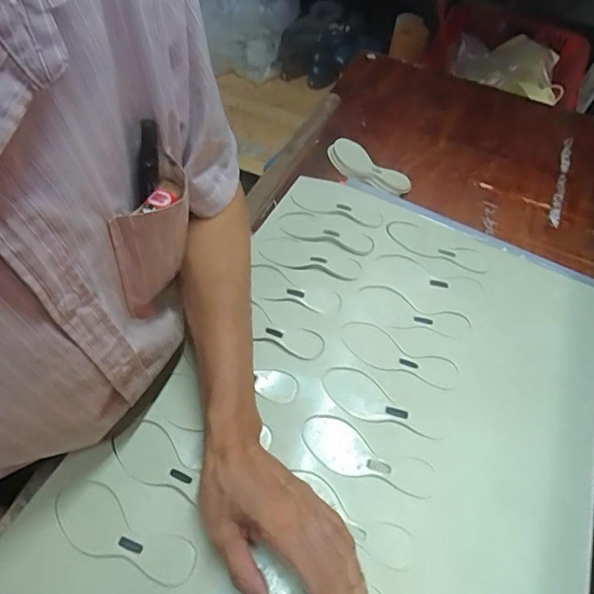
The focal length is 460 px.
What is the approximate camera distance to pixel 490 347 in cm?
52.5

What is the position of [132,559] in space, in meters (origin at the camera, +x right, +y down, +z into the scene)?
(-0.135, 0.215, 0.376)

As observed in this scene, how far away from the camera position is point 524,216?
0.72 metres

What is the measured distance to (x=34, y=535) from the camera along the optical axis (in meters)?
0.38

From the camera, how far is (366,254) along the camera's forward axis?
0.58m

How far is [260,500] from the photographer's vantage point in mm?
355

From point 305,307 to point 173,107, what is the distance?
0.907 ft

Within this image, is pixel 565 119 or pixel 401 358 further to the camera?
pixel 565 119

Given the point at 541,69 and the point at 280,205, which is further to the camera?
the point at 541,69

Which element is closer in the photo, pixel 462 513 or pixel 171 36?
pixel 171 36

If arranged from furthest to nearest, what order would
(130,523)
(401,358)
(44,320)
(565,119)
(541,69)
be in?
1. (541,69)
2. (565,119)
3. (401,358)
4. (130,523)
5. (44,320)

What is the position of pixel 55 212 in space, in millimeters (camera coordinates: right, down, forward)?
(-128, -45, 243)

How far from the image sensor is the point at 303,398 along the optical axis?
1.540 feet

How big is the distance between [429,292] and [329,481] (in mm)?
257

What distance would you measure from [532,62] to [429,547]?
3.851 ft

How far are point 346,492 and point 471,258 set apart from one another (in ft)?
1.10

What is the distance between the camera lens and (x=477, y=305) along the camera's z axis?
553 millimetres

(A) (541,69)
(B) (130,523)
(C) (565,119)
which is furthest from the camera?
(A) (541,69)

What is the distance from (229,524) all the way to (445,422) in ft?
0.77

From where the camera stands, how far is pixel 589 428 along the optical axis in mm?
469

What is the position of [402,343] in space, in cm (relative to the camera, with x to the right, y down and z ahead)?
(11.8, 5.2, 51.4)

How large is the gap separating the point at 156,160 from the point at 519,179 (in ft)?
2.07

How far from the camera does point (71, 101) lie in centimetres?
24.4
